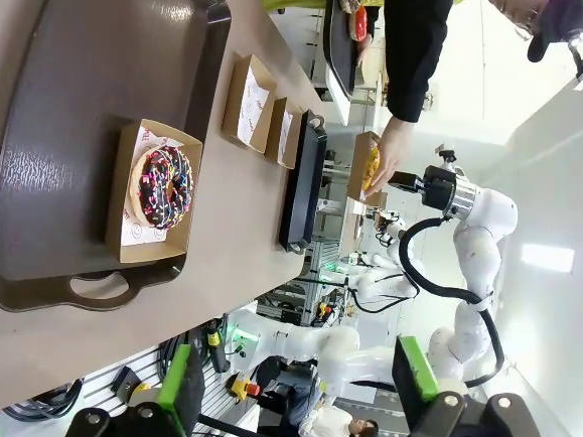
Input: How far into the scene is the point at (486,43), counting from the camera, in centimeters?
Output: 429.3
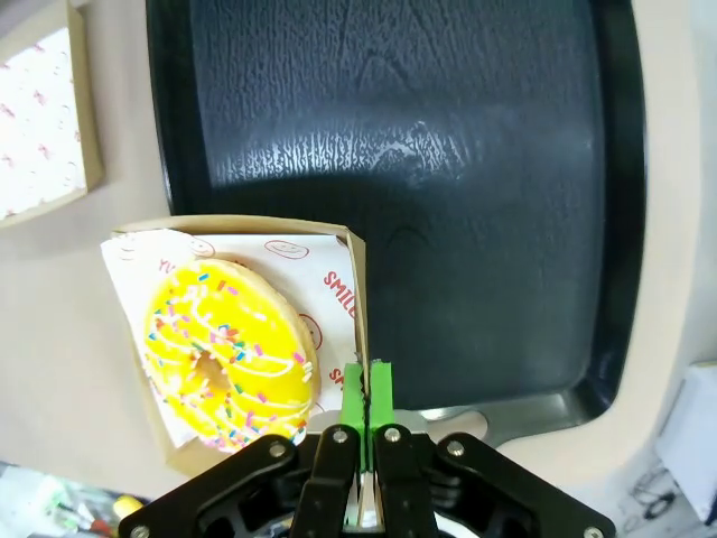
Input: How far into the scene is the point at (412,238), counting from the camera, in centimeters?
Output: 24.4
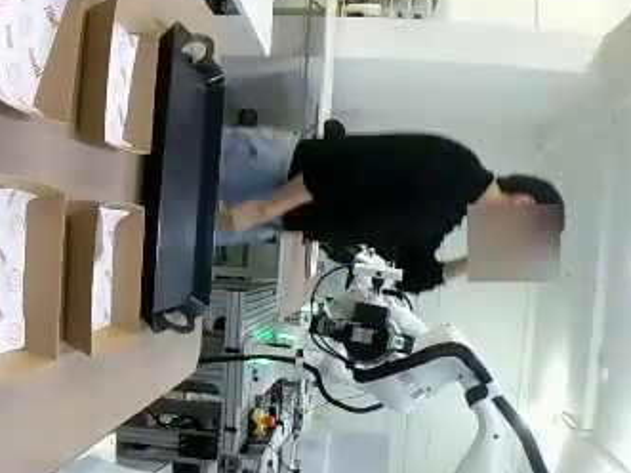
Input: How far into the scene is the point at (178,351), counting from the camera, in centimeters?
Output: 101.1
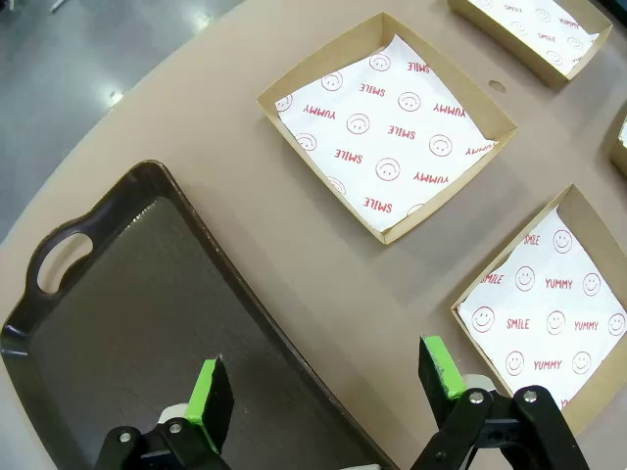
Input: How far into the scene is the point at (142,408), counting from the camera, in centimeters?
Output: 24.8
